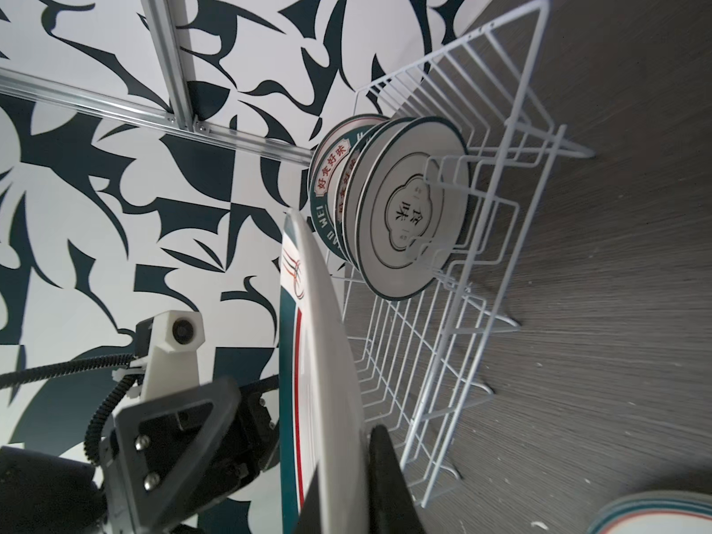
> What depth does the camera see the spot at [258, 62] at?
56.6 cm
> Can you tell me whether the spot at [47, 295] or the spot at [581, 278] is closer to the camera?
The spot at [581, 278]
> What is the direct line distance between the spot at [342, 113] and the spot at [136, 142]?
46.6 cm
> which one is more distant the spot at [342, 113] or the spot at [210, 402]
The spot at [342, 113]
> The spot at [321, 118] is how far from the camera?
71.0 cm
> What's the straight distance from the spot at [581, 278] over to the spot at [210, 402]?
28.1 cm
